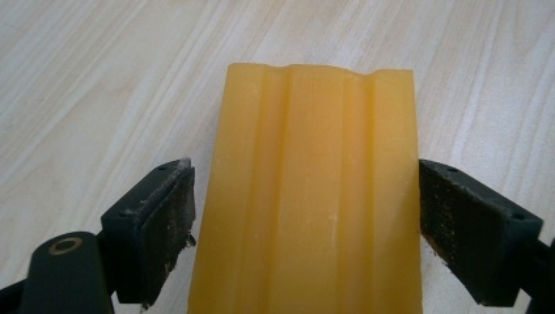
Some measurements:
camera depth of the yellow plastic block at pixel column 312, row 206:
9.5 centimeters
